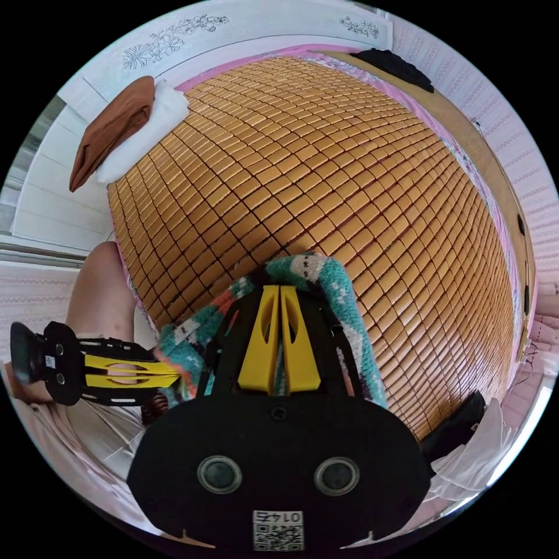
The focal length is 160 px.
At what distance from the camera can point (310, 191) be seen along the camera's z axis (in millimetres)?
198

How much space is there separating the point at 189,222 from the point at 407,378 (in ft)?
1.394

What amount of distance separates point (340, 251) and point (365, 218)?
65mm

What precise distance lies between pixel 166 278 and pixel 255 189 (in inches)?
6.97

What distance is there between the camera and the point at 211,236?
0.201 m

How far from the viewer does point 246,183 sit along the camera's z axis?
0.201 metres

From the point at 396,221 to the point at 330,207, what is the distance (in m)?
0.109

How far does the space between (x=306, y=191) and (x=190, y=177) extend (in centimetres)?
18.4

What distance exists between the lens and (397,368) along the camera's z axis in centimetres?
20.1

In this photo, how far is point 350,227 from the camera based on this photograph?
202 mm

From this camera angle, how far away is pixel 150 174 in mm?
211

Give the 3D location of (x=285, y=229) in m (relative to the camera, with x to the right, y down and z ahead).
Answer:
(0.007, -0.071, 0.198)

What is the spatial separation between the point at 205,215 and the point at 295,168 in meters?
0.144

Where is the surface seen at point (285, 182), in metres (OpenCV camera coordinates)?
(0.007, -0.141, 0.200)

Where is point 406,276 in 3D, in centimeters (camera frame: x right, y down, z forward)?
(19.1, -1.4, 20.3)

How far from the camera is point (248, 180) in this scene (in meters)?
0.201

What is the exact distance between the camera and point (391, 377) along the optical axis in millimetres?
201

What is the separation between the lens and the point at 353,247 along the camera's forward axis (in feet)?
0.667
